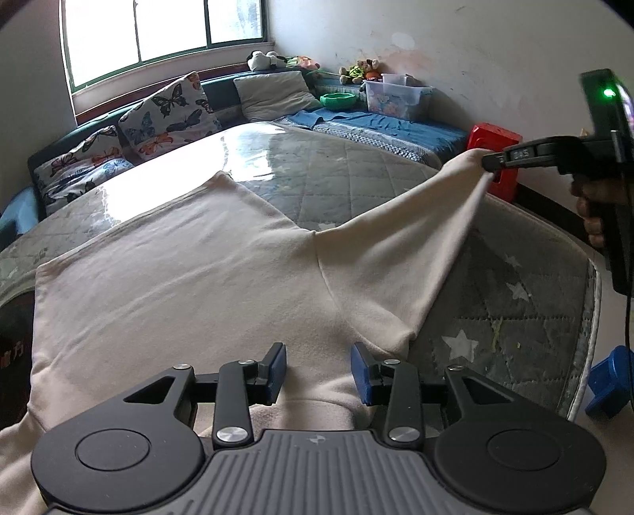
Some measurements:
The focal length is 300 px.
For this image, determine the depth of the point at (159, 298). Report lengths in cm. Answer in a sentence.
The camera is 20.5 cm from the point at (159, 298).

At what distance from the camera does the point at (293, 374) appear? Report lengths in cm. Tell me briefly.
Roughly 15.6 cm from the viewpoint.

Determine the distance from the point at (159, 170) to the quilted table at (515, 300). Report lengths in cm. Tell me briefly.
53.1 cm

